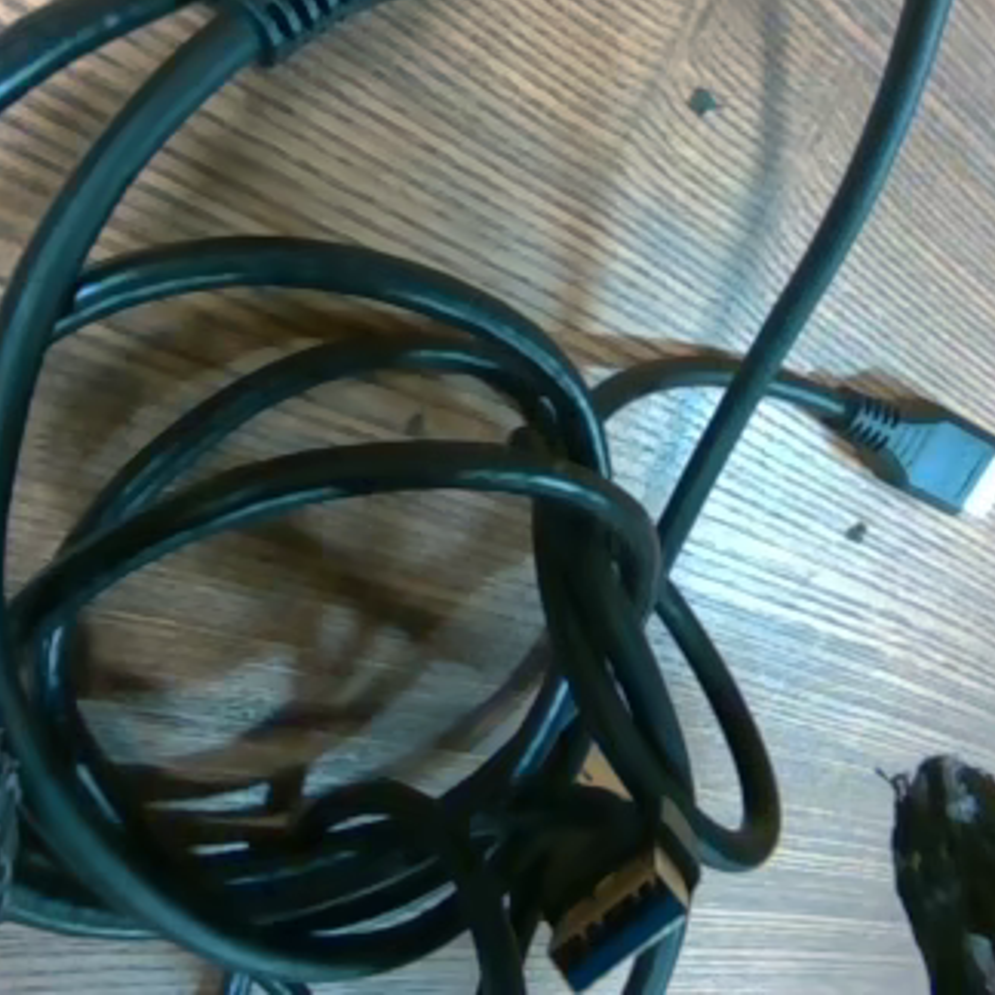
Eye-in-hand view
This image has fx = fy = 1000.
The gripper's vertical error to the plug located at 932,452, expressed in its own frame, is 0.03 meters down.
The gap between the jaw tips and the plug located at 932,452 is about 0.17 meters.
